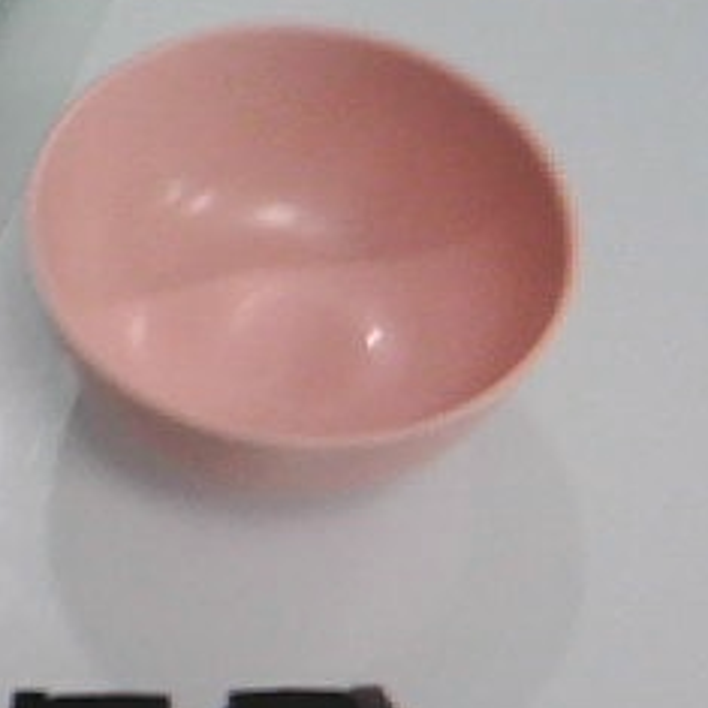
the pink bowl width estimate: 13 cm
